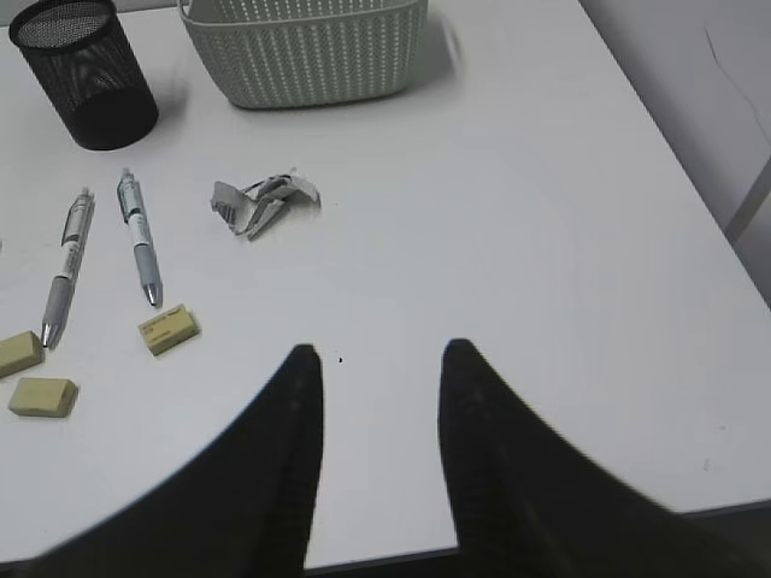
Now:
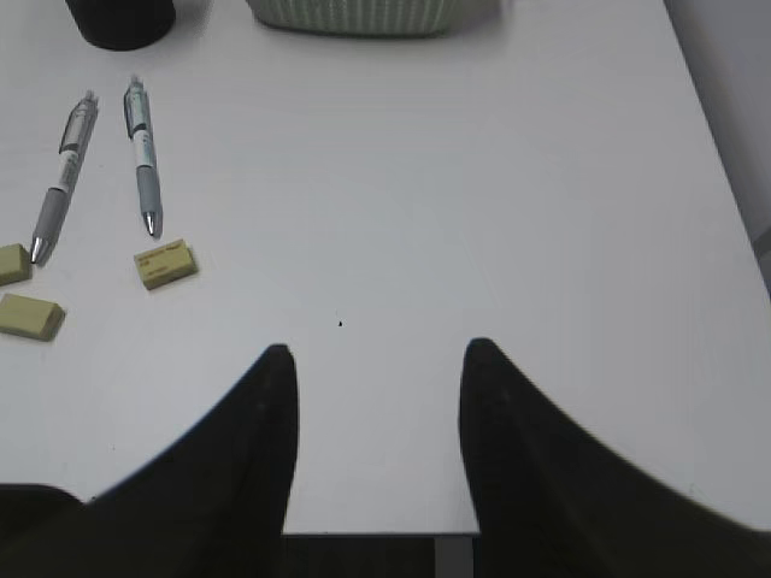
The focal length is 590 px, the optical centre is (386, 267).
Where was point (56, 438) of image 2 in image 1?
[77, 508]
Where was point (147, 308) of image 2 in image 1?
[154, 373]
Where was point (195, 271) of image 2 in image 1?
[197, 332]
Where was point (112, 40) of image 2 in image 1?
[103, 141]
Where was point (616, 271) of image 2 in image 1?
[596, 274]
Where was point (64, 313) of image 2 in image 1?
[77, 388]
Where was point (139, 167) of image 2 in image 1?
[136, 247]
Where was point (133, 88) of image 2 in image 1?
[125, 179]
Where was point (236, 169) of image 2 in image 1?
[227, 235]
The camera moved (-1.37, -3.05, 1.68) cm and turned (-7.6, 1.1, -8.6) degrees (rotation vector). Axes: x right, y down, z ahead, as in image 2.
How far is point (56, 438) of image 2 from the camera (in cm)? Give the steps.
Same point in image 1: (77, 508)
Lens distortion: small
Corrected for the turn = (77, 508) rotated by (7.6, -1.1, 8.6) degrees = (49, 376)
Disparity in y = 376 - 438 = -62 px
Pixels from centre = 376 - 267 = 109 px
Depth = (focal length * move down - pixels from centre * move ahead) / disparity = (590 * (-3.05) - 109 * 1.68) / (-62) = (-1799.5 - 183.12) / (-62) = -1982.62 / (-62) = 32.0 cm
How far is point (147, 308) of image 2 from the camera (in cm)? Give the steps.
Same point in image 1: (154, 373)
Lens distortion: small
Corrected for the turn = (154, 373) rotated by (7.6, -1.1, 8.6) degrees = (136, 258)
Disparity in y = 258 - 308 = -50 px
Pixels from centre = 258 - 267 = -9 px
Depth = (focal length * move down - pixels from centre * move ahead) / disparity = (590 * (-3.05) - (-9) * 1.68) / (-50) = (-1799.5 - (-15.12)) / (-50) = -1784.38 / (-50) = 35.7 cm
